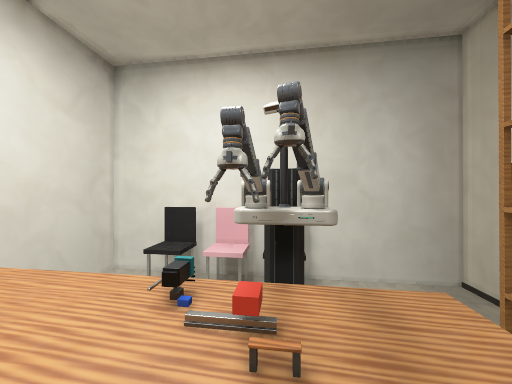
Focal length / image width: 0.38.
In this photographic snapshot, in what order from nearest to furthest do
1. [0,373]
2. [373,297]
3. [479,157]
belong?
[0,373] < [373,297] < [479,157]

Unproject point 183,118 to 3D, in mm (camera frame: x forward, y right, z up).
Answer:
(2938, -1024, 1038)

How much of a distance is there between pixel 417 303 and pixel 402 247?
224.9 centimetres

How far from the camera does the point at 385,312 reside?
0.651 m

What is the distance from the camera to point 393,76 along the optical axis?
2572 millimetres

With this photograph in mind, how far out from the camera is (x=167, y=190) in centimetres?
296.5

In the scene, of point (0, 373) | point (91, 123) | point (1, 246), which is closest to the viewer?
point (0, 373)

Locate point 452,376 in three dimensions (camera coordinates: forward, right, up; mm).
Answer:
(424, 401, -376)

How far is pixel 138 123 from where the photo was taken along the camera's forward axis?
303.1 centimetres

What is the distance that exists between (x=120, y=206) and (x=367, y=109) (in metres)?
3.647

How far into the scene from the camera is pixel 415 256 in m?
2.530

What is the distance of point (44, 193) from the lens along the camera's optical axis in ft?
7.184

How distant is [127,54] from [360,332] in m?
3.787

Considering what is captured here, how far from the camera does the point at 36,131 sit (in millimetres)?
2119

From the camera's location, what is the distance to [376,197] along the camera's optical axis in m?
2.592

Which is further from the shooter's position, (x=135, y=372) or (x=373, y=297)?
(x=373, y=297)

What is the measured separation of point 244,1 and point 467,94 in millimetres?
2686

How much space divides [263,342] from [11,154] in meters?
2.801

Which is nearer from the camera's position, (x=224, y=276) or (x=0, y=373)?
(x=0, y=373)

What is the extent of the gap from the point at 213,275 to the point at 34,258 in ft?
6.118

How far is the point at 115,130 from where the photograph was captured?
3.080 meters

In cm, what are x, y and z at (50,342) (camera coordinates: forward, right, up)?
(52.1, -51.5, -37.7)

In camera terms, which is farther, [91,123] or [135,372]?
[91,123]
